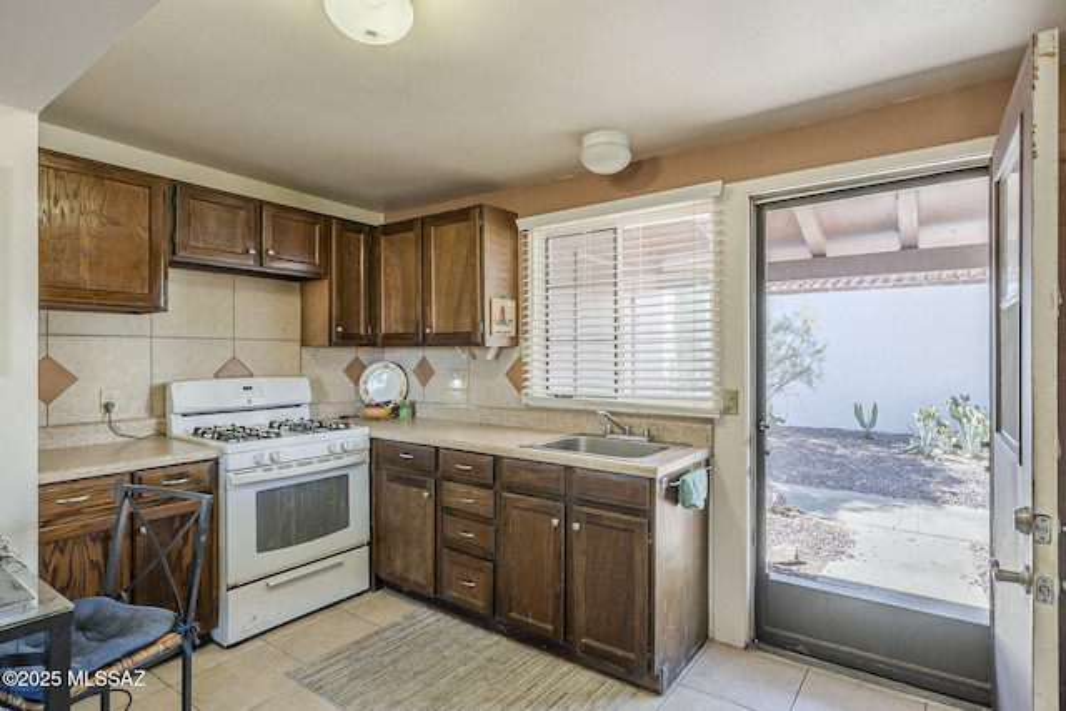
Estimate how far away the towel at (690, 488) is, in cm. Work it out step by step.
Endpoints: (694, 469), (694, 510)
Real size ≈ 16.8 cm
Size in the image = 510 − 469 = 41 px
Focal length ≈ 570 px
Depth = focal length × real size ÷ size in the image = 570 × 16.8 ÷ 41 = 233.6 cm
